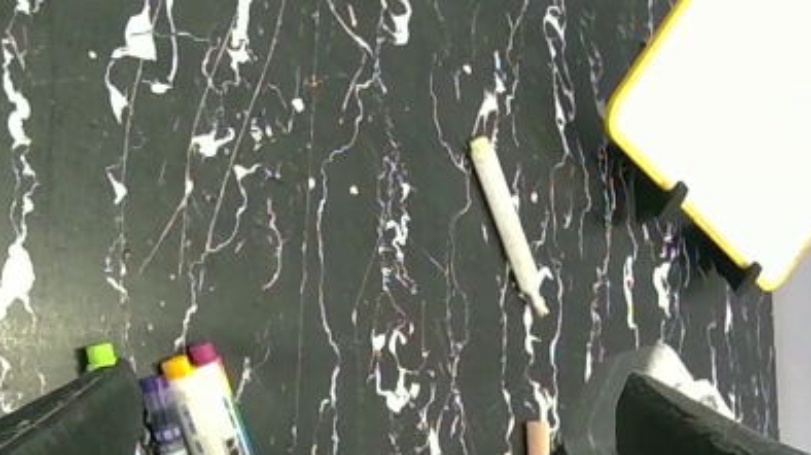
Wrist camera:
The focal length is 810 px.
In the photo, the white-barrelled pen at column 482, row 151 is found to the right of the gripper.
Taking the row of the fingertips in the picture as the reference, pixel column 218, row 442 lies below it.
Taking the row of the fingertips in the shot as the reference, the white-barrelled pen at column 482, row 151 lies above it.
